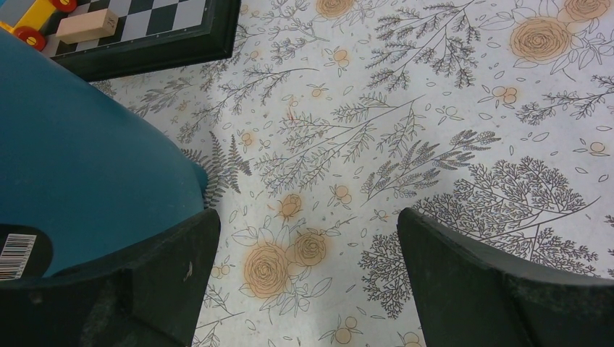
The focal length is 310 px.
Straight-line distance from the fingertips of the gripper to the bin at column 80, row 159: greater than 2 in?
Yes

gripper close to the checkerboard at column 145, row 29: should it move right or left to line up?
Left

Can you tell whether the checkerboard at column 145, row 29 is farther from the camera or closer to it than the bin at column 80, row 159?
Farther

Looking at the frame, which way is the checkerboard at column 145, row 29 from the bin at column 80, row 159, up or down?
Up

